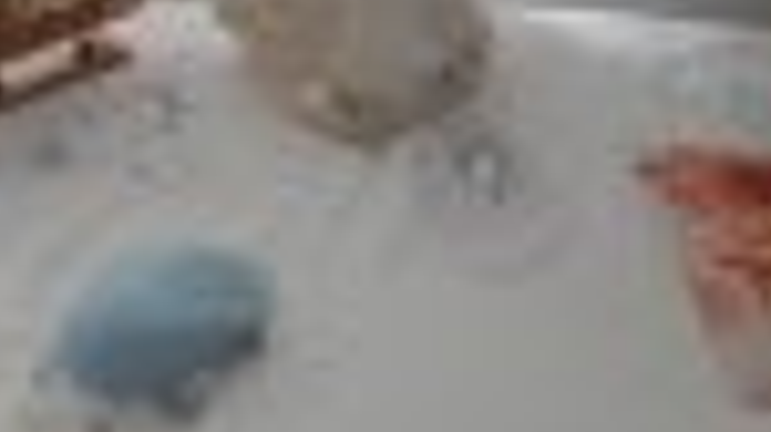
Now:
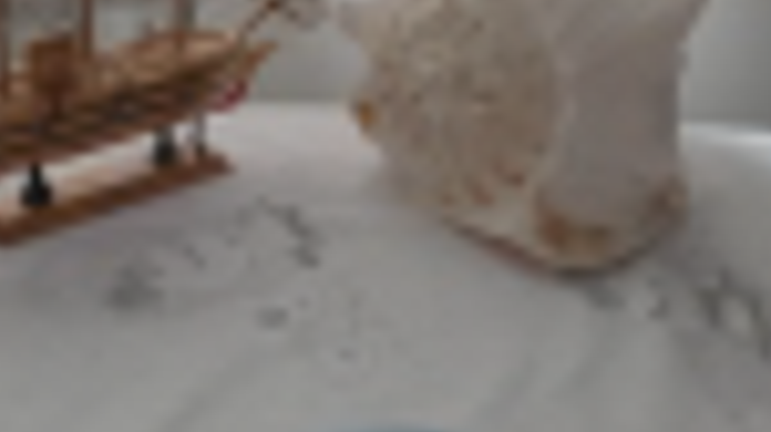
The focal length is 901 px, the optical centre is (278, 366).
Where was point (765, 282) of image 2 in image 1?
[522, 142]
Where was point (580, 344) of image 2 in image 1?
[347, 188]
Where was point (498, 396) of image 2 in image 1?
[276, 223]
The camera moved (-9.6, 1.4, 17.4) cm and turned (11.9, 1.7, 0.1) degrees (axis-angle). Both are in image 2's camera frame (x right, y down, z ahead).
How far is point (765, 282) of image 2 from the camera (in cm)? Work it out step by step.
Same point in image 1: (522, 142)
Lens distortion: too large to triangulate
Depth ~ 38.2 cm
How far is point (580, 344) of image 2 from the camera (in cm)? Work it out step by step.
Same point in image 1: (347, 188)
Lens distortion: too large to triangulate
Depth ~ 34.4 cm
